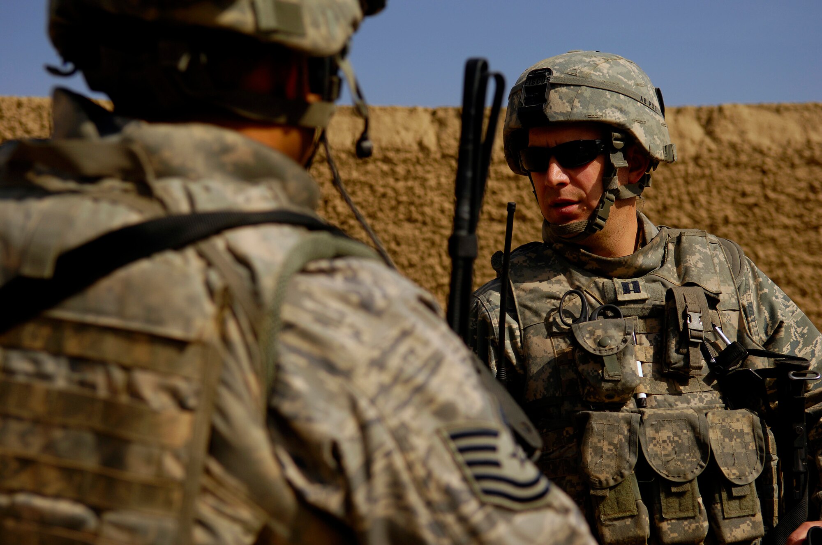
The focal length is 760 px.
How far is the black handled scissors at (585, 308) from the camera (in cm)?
258.4
